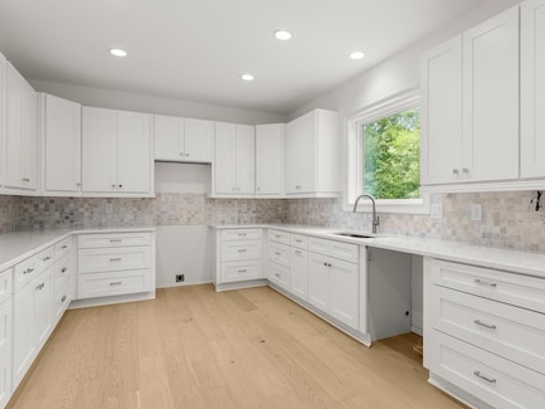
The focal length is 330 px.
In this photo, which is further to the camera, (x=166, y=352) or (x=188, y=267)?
(x=188, y=267)

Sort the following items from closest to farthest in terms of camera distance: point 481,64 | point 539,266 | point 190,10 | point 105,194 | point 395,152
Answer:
point 539,266 < point 481,64 < point 190,10 < point 395,152 < point 105,194

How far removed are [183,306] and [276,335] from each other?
138cm

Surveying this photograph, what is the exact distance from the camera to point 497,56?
5.87 feet

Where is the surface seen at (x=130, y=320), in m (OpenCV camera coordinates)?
(-1.38, 1.15, 3.42)

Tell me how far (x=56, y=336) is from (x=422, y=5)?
3970 millimetres

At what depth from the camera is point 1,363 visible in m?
1.91

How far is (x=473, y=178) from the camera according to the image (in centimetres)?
194

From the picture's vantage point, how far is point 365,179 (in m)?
3.66

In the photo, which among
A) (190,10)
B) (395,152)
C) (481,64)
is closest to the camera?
(481,64)

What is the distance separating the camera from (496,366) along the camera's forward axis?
1.58 m

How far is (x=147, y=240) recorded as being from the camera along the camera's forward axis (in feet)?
13.4

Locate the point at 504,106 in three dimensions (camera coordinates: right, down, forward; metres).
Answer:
(1.35, -0.57, 1.77)

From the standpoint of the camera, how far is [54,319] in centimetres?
303

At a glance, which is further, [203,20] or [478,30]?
[203,20]

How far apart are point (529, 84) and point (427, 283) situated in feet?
4.21

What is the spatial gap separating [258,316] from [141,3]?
9.39 feet

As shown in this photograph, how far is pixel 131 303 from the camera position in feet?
13.0

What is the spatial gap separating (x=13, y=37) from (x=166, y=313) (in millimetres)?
2840

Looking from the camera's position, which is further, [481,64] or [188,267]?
[188,267]

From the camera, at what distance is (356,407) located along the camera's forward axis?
6.05 ft

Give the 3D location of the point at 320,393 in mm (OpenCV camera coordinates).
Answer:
(306, 1167, 2002)

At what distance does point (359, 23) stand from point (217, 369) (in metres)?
2.81
